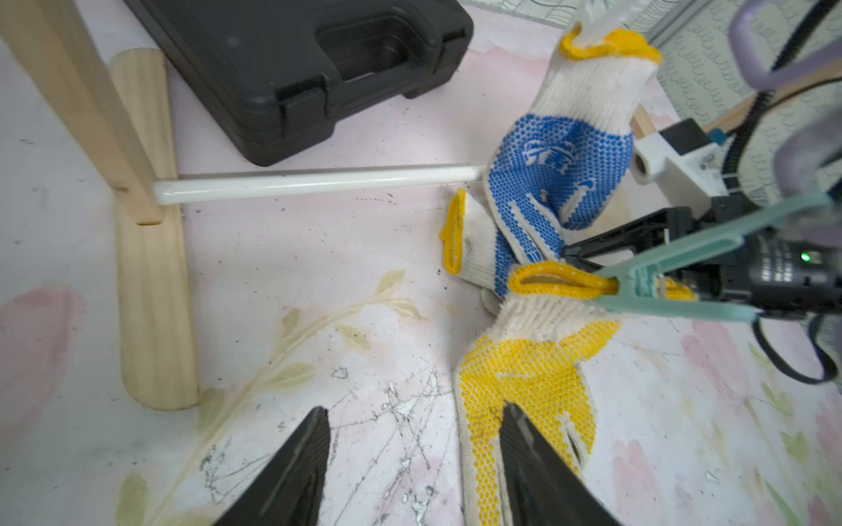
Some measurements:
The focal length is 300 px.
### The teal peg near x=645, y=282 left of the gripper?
no

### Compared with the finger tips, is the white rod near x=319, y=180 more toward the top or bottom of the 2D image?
The white rod near x=319, y=180 is nearer the top of the 2D image than the finger tips.

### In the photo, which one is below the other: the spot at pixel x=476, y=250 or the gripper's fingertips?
The gripper's fingertips appear below the spot at pixel x=476, y=250 in the photo.

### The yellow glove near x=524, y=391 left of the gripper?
no

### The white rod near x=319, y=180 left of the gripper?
yes

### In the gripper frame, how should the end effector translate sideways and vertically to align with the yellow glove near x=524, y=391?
It's 8.1 cm right and 9.6 cm down.

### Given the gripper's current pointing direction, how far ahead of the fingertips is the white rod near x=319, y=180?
Around 14.4 cm forward.

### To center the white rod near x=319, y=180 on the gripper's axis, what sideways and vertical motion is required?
Shift 6.7 cm left and 3.9 cm up.

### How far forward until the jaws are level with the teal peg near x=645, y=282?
About 5.6 cm.

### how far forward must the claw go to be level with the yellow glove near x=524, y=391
9.1 cm from the fingertips.

